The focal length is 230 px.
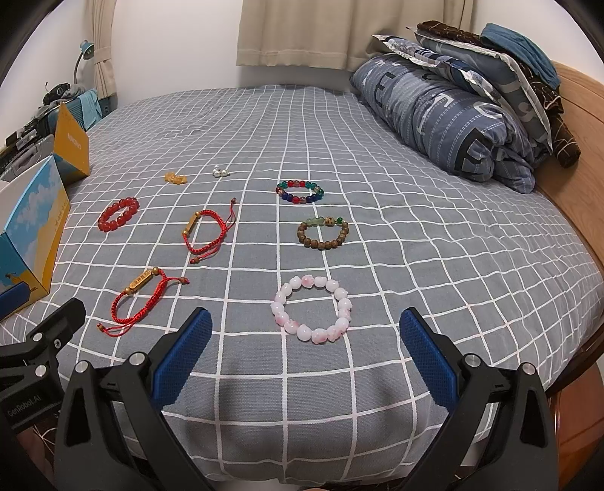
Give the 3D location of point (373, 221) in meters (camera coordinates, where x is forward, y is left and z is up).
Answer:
(0.302, -0.087, 0.032)

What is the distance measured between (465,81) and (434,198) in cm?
38.8

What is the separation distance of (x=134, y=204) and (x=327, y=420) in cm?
36.3

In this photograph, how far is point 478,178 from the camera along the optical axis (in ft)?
1.506

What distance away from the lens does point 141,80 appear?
81.2 cm

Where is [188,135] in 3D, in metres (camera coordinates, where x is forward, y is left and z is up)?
(0.562, 0.353, 0.322)

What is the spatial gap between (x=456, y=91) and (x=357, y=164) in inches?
15.26

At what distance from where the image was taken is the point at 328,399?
13.7 cm

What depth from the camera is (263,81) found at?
3.207ft

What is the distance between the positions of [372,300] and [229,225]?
0.603ft

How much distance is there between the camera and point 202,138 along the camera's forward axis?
535 millimetres

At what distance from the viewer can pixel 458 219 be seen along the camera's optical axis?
0.318 meters

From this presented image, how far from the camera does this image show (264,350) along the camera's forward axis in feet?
0.529

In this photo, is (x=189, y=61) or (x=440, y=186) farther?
(x=189, y=61)

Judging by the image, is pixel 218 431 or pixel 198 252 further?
pixel 198 252

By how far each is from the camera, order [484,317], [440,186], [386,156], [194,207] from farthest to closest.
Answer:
1. [386,156]
2. [440,186]
3. [194,207]
4. [484,317]

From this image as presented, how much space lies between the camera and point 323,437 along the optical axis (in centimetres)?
11.6
